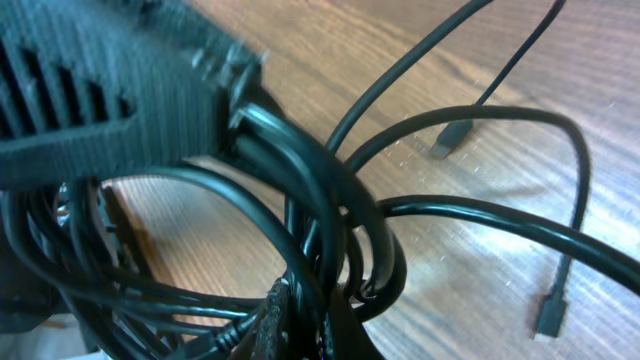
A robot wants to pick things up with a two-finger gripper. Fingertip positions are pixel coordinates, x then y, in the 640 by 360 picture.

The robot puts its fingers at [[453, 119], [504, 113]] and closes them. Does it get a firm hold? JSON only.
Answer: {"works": false, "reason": "too_narrow"}

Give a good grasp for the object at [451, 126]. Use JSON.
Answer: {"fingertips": [[480, 94], [489, 136]]}

